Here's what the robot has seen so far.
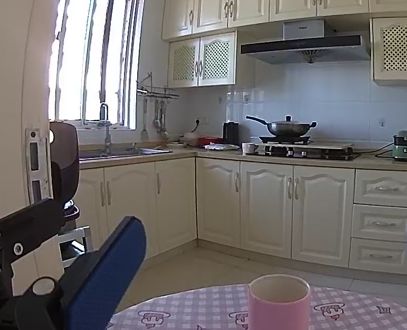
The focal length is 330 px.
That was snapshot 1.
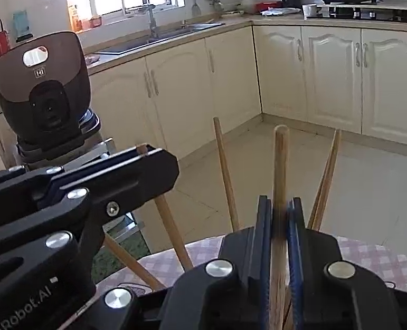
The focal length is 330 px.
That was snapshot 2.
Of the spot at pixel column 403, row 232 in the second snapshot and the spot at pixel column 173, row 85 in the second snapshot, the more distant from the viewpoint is the spot at pixel column 173, row 85 in the second snapshot.
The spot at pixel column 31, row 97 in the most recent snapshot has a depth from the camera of 0.8 m.
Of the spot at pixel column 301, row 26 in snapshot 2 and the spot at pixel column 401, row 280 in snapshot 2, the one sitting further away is the spot at pixel column 301, row 26 in snapshot 2.
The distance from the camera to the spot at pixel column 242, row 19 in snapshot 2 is 2.0 m.
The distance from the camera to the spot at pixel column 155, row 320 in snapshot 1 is 0.5 m.
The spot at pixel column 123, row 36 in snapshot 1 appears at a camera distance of 2.6 m.
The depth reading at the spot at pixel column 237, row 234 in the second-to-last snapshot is 2.4 m.
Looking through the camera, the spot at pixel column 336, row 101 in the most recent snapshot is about 1.8 m away.
